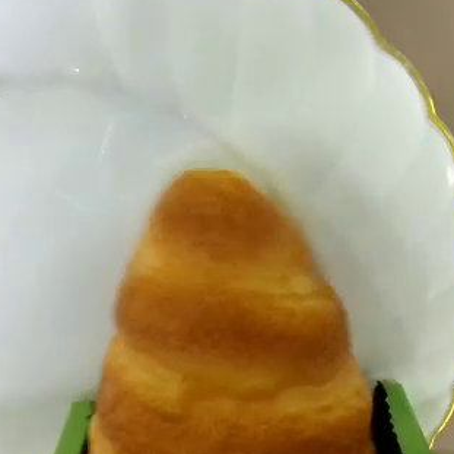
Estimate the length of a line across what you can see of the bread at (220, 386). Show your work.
Physical size ≈ 5.9 cm
Endpoints: (99, 386), (370, 386)
Apparent size = 370 - 99 = 271 px
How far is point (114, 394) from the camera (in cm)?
10.6
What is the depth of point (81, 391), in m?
0.14
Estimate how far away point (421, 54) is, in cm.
11.0
